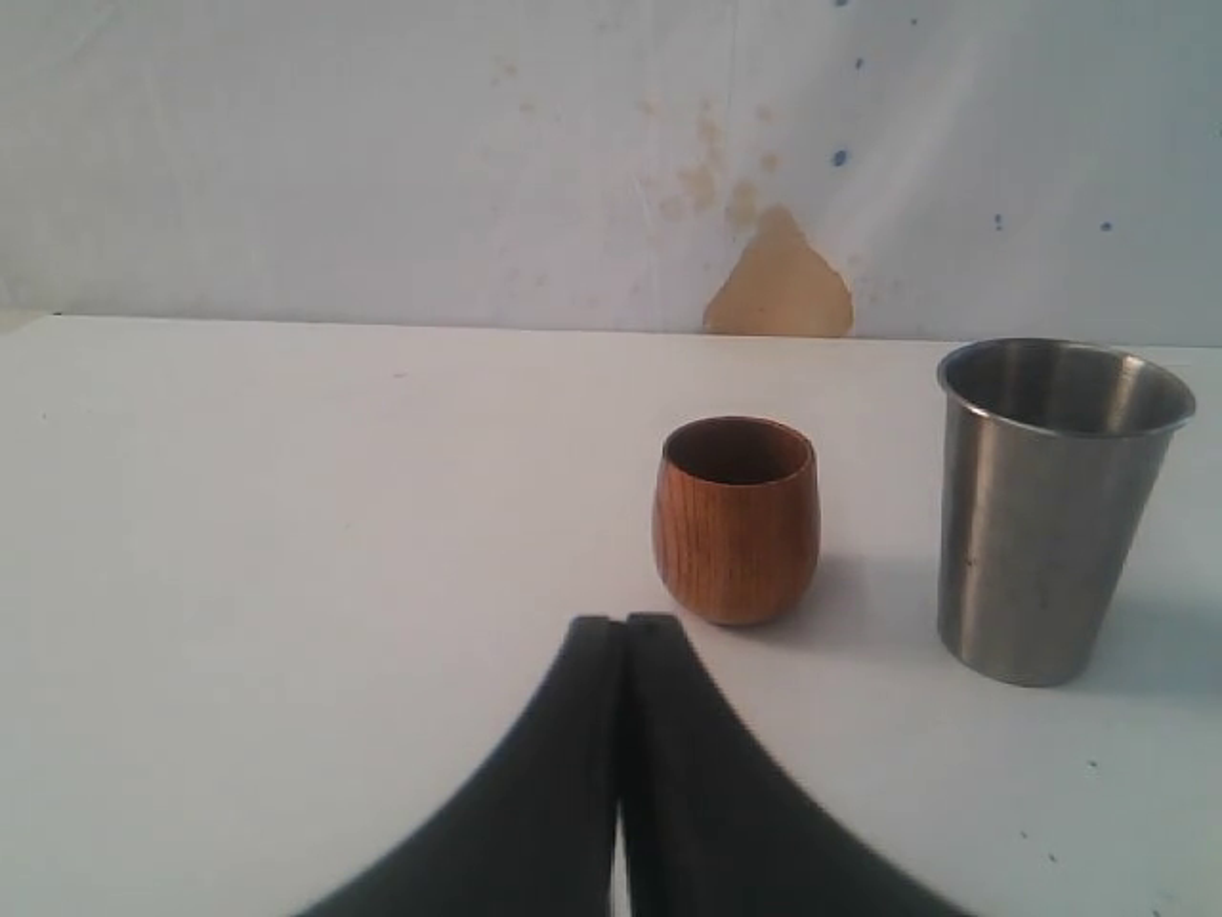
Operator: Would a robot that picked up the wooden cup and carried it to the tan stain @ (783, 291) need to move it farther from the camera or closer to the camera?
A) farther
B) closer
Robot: A
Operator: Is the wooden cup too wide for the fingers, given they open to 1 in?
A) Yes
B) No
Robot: A
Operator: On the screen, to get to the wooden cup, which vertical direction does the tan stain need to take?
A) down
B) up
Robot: A
